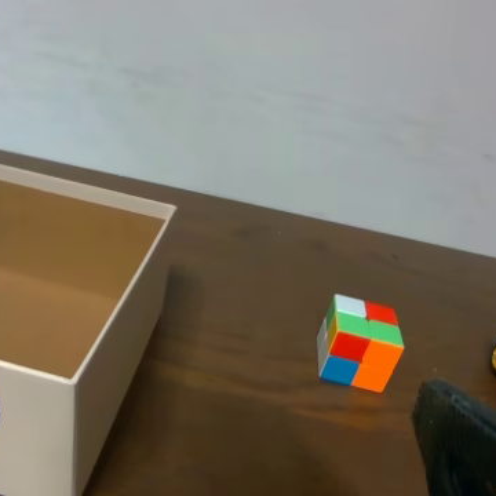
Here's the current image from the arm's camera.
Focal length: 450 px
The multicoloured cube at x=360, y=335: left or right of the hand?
right
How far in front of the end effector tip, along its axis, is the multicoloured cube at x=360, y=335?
approx. 198 mm
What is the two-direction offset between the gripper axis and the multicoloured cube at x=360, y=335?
right: 115 mm, down: 123 mm
